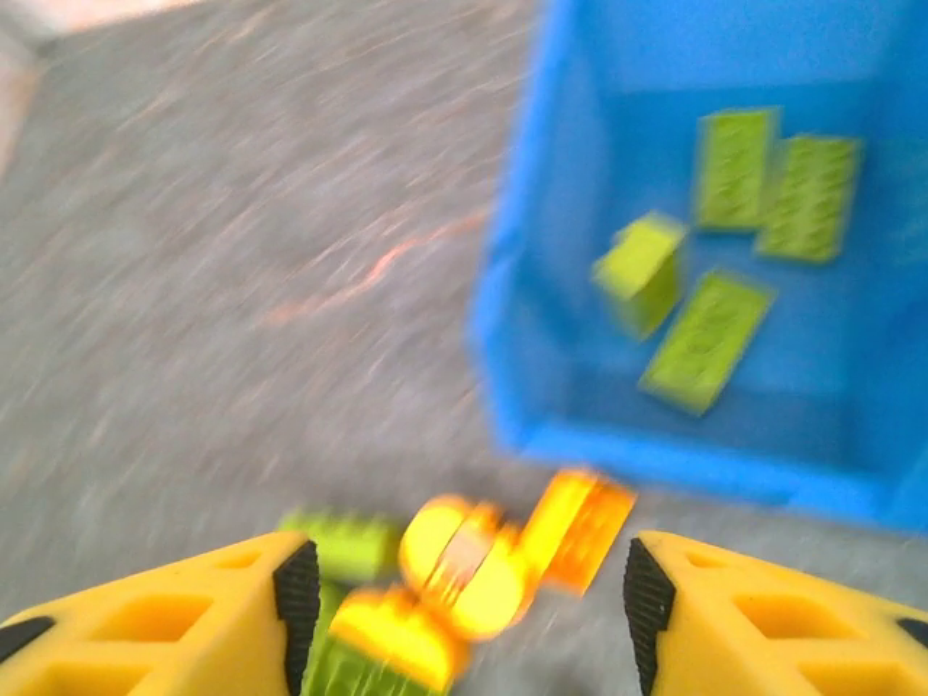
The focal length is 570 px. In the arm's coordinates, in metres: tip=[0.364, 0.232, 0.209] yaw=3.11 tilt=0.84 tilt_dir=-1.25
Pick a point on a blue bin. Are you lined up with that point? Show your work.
Blue bin: at (817, 427)
Spot straight below the gripper: (617, 542)
Offset right in the image: about 0.090 m
Offset up in the image: about 0.048 m
Image right, in the arm's axes = (cos(yaw), sin(yaw)) = (cos(3.11), sin(3.11)) = (-1.000, 0.032)
Image up, in the arm's axes = (-sin(yaw), cos(yaw)) = (-0.032, -1.000)
Move = offset right * image right + offset up * image up = 0.090 * (-1.000, 0.032) + 0.048 * (-0.032, -1.000) = (-0.092, -0.045) m
Target = tip + move = (0.364, 0.232) + (-0.092, -0.045) = (0.272, 0.187) m
Distance to move = sqrt((-0.092)^2 + (-0.045)^2) = 0.102 m
Lined up (within 0.02 m)? 0.102 >= 0.02, so no
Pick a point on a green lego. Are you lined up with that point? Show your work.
Green lego: at (806, 221)
Spot straight below the gripper: (617, 542)
Offset right in the image: about 0.100 m
Offset up in the image: about 0.144 m
Image right, in the arm's axes = (cos(yaw), sin(yaw)) = (cos(3.11), sin(3.11)) = (-1.000, 0.032)
Image up, in the arm's axes = (-sin(yaw), cos(yaw)) = (-0.032, -1.000)
Move = offset right * image right + offset up * image up = 0.100 * (-1.000, 0.032) + 0.144 * (-0.032, -1.000) = (-0.105, -0.141) m
Target = tip + move = (0.364, 0.232) + (-0.105, -0.141) = (0.259, 0.091) m
Distance to move = sqrt((-0.105)^2 + (-0.141)^2) = 0.176 m
Lined up (within 0.02 m)? 0.176 >= 0.02, so no
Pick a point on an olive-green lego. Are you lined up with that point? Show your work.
Olive-green lego: at (701, 351)
Spot straight below the gripper: (617, 542)
Offset right in the image: about 0.045 m
Offset up in the image: about 0.084 m
Image right, in the arm's axes = (cos(yaw), sin(yaw)) = (cos(3.11), sin(3.11)) = (-1.000, 0.032)
Image up, in the arm's axes = (-sin(yaw), cos(yaw)) = (-0.032, -1.000)
Move = offset right * image right + offset up * image up = 0.045 * (-1.000, 0.032) + 0.084 * (-0.032, -1.000) = (-0.048, -0.083) m
Target = tip + move = (0.364, 0.232) + (-0.048, -0.083) = (0.316, 0.149) m
Distance to move = sqrt((-0.048)^2 + (-0.083)^2) = 0.096 m
Lined up (within 0.02 m)? 0.096 >= 0.02, so no
